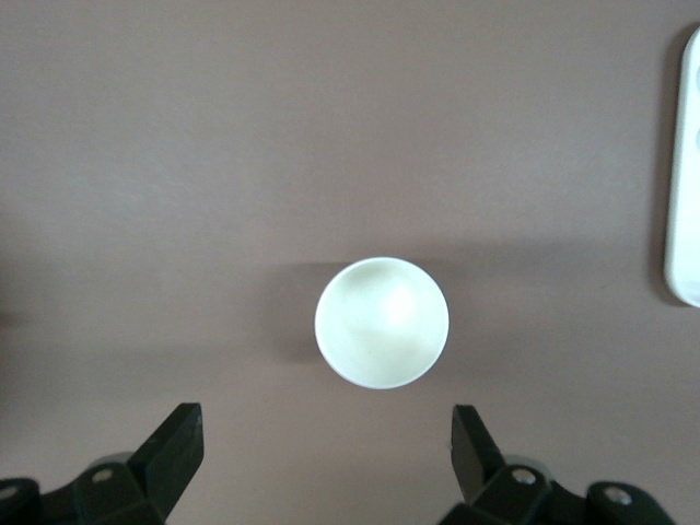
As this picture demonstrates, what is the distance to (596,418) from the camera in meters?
0.348

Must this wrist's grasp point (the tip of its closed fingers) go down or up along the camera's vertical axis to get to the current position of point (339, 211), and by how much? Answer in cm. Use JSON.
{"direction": "up", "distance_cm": 10.4}

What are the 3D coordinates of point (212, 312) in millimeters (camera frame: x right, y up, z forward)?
(-106, -34, 320)

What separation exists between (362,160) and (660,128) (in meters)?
0.233

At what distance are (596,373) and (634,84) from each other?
228 millimetres

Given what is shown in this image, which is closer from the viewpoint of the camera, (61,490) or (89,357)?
(61,490)

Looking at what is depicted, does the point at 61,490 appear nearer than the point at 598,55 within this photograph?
Yes

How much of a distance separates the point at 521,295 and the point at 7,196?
15.35 inches

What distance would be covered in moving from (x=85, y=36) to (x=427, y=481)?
1.384ft

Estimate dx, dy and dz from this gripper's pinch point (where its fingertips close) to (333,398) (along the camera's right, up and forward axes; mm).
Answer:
(-6, -41, 169)

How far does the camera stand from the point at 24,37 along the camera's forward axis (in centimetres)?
29.3

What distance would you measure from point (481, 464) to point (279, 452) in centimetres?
25.7

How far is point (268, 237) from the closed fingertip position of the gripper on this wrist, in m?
0.182

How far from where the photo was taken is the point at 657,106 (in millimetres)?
324

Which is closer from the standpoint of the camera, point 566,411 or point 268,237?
point 268,237

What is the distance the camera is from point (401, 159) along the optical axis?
12.48 inches

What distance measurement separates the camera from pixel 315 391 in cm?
33.2

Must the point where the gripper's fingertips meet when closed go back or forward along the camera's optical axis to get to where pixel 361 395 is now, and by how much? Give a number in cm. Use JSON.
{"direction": "forward", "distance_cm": 17.0}

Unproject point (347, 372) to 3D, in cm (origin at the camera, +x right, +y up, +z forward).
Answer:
(-0.4, -6.2, 24.9)

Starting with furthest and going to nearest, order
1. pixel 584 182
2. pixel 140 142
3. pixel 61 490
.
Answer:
pixel 584 182
pixel 140 142
pixel 61 490

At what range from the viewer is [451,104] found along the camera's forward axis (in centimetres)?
31.5

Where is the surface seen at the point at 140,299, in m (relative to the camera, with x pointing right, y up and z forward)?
(-0.160, -0.024, 0.316)

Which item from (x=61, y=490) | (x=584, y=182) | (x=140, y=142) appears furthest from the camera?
(x=584, y=182)

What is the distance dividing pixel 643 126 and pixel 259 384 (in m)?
0.359

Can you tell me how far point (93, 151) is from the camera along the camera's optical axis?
0.995 ft

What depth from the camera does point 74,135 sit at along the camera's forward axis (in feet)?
0.988

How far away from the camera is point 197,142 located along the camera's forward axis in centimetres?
30.7
